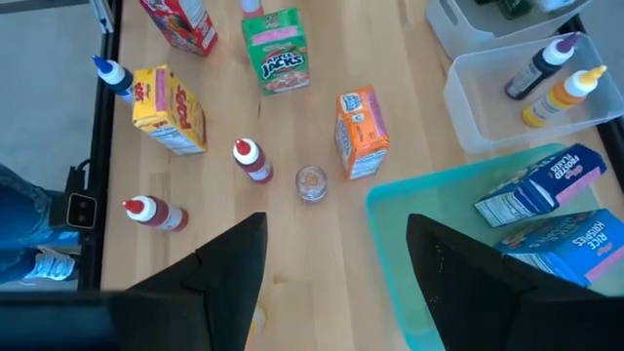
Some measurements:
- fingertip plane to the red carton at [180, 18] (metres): 0.391
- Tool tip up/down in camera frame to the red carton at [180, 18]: up
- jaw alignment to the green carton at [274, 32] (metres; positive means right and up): -0.054, 0.080
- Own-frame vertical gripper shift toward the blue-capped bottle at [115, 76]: up
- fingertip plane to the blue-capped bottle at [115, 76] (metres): 0.330
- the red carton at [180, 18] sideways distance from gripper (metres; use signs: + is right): -0.192
